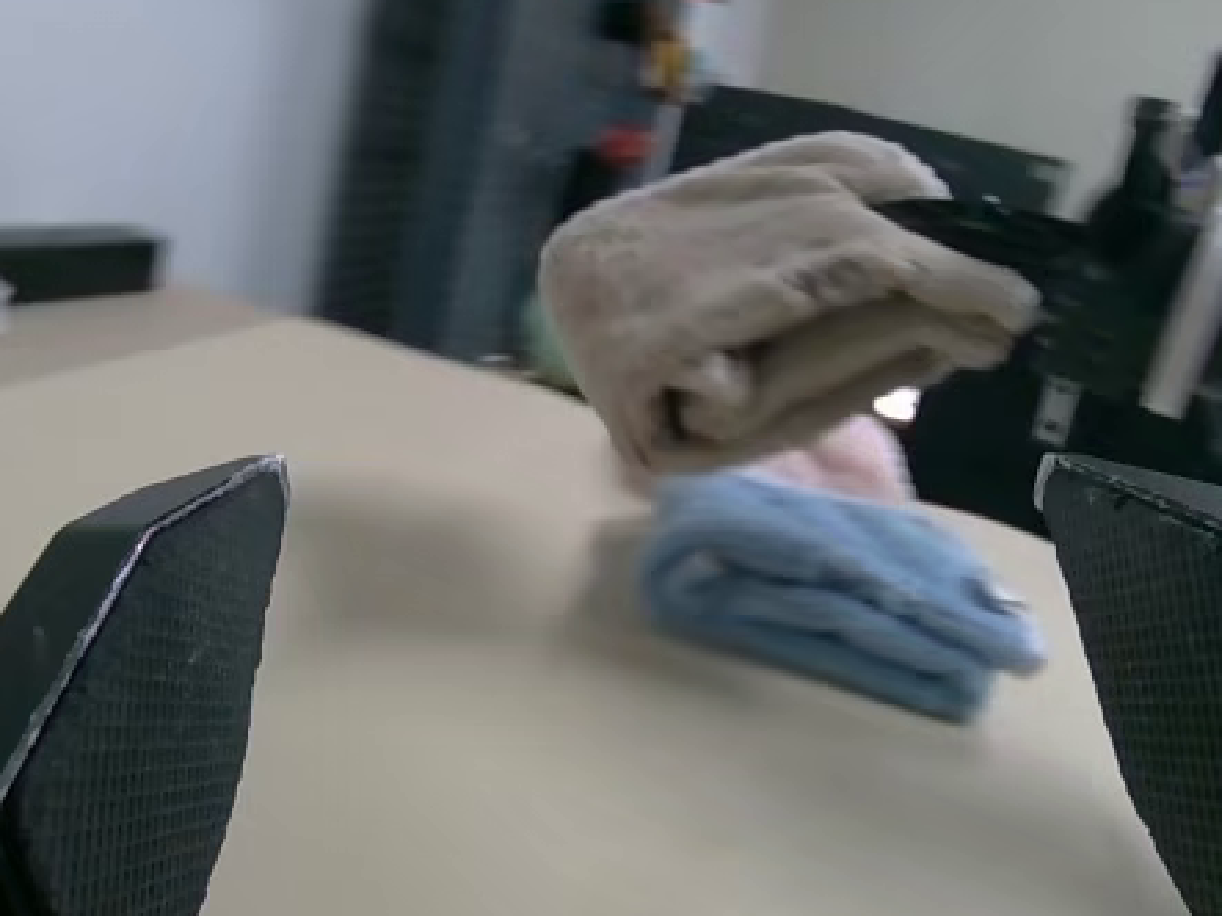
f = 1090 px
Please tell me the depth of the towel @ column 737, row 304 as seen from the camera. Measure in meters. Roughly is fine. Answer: Around 0.33 m.
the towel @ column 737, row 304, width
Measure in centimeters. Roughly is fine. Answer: Roughly 12 cm.
